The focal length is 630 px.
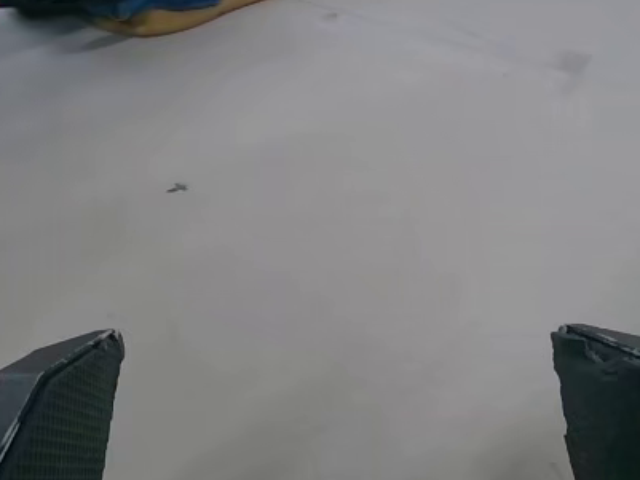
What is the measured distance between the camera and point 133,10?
1.317 ft

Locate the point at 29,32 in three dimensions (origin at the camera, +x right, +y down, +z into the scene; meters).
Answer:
(-0.196, -0.140, 0.419)

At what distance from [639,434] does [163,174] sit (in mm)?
226

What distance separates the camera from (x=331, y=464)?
5.86 inches

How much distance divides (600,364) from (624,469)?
14 mm

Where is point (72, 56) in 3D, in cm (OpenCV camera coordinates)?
(-15.3, -11.3, 38.6)

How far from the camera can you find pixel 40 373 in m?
0.07

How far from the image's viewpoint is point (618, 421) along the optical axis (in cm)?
8.0

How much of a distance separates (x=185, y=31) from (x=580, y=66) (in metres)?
0.24

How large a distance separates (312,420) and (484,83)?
0.744 ft

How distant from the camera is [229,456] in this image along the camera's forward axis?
0.15 meters

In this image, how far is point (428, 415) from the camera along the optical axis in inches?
6.26

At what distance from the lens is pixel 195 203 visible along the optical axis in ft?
0.82

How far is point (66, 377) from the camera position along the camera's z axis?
0.248ft

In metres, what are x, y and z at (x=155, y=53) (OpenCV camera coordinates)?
(-0.100, -0.113, 0.382)

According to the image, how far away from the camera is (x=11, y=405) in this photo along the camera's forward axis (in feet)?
0.22

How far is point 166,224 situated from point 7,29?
11.02 inches

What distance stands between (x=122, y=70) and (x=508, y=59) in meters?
0.22
